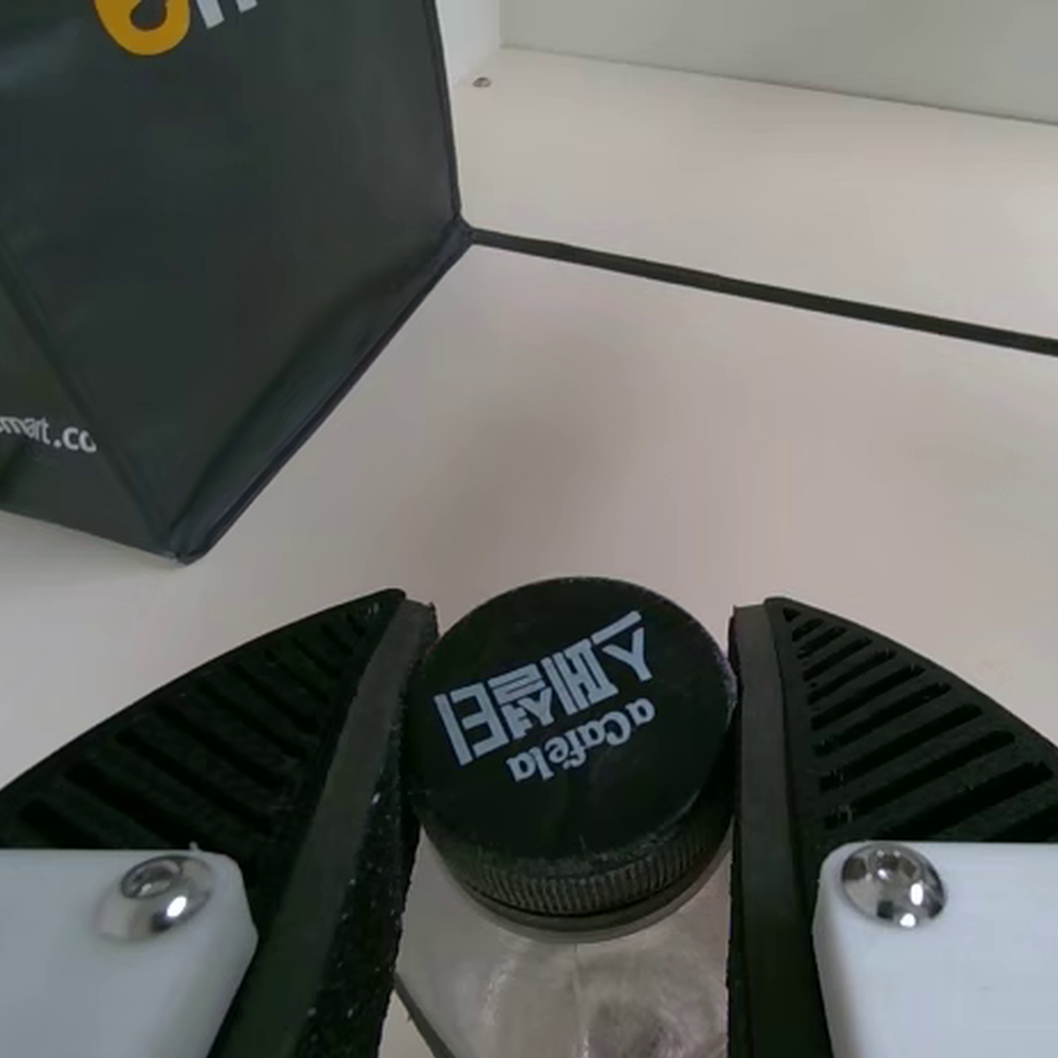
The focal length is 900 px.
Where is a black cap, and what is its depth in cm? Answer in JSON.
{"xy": [571, 708], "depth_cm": 10.6}
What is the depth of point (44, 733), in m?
0.339
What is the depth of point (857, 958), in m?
0.063
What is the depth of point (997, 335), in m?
0.505
